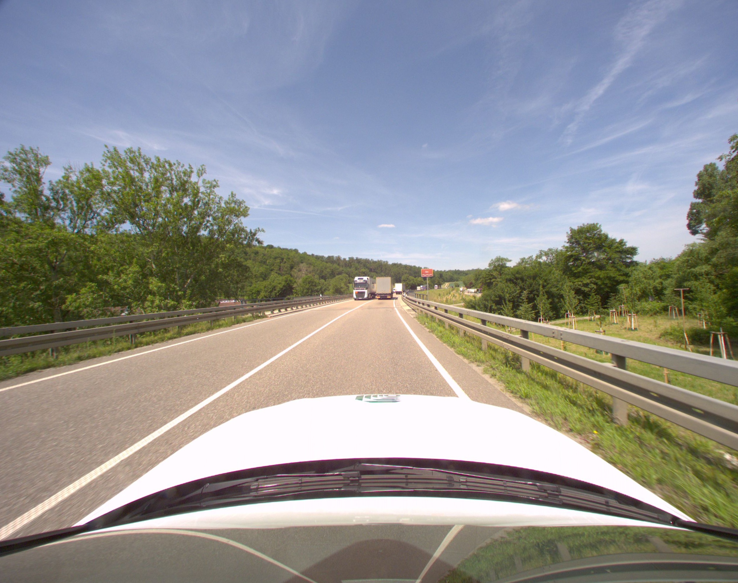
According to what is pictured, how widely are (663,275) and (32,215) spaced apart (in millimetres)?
89845

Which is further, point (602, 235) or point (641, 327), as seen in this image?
point (602, 235)

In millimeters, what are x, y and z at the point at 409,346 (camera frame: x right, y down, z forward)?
(961, 1516, 7436)

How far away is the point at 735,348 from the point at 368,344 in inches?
1115

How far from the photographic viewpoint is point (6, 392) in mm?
4301

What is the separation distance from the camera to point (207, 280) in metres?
34.9

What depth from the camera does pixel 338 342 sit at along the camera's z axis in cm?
827

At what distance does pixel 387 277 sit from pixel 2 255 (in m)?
41.2

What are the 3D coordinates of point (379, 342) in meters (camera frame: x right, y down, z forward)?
(0.15, 1.52, 8.00)

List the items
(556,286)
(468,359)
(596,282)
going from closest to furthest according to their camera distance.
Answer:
(468,359) → (556,286) → (596,282)

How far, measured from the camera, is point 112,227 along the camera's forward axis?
2683cm

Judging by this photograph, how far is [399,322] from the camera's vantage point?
1309cm

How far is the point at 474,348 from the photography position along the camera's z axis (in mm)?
6779

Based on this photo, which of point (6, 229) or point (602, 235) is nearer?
point (6, 229)

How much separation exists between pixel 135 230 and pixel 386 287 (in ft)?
106

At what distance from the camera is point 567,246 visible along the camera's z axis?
176ft

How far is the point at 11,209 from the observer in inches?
936

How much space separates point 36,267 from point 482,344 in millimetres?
41809

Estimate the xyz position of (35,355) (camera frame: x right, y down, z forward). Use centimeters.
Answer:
(-753, 145, 614)

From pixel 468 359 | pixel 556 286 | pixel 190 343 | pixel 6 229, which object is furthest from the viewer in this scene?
pixel 556 286

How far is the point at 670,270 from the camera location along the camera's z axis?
1884 inches

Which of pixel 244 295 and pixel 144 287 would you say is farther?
pixel 244 295

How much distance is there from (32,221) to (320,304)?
94.2 feet
